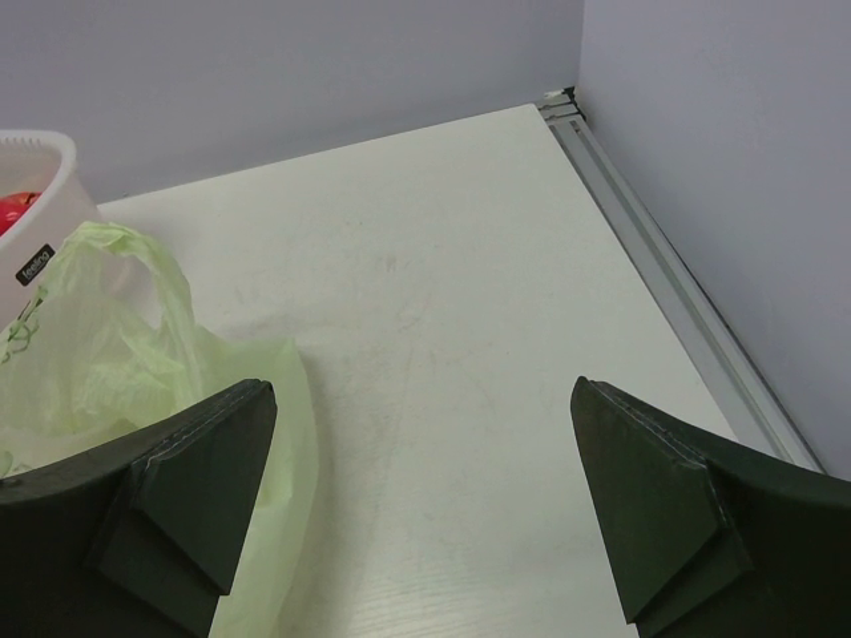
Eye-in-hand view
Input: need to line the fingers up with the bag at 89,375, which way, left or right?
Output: Left.
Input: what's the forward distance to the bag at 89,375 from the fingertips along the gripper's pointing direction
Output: About 132 millimeters.
